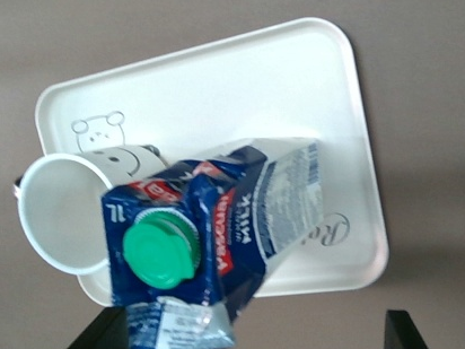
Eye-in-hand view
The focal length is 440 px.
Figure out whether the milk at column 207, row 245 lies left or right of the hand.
left

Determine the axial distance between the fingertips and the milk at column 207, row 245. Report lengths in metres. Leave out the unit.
0.024

